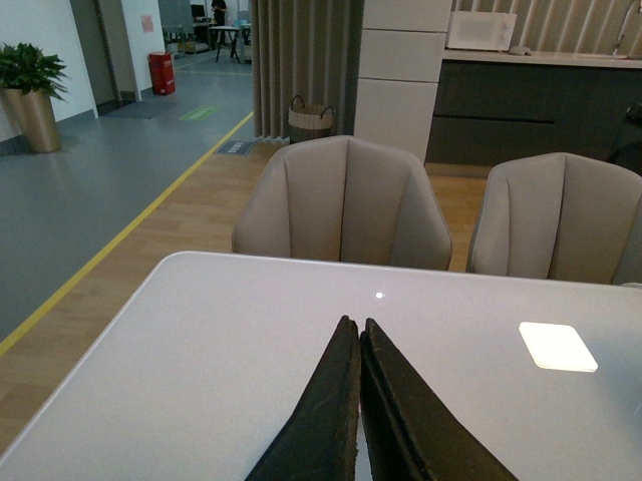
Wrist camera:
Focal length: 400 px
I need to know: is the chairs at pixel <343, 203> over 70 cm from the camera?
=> Yes
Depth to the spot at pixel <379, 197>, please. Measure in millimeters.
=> Approximately 883 mm
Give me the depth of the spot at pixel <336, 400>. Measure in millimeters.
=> Approximately 69 mm
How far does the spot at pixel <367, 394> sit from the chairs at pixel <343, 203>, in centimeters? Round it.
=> Approximately 84 cm
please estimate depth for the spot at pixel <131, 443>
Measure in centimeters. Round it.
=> Approximately 45 cm
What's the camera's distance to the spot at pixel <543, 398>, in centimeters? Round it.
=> Approximately 50 cm
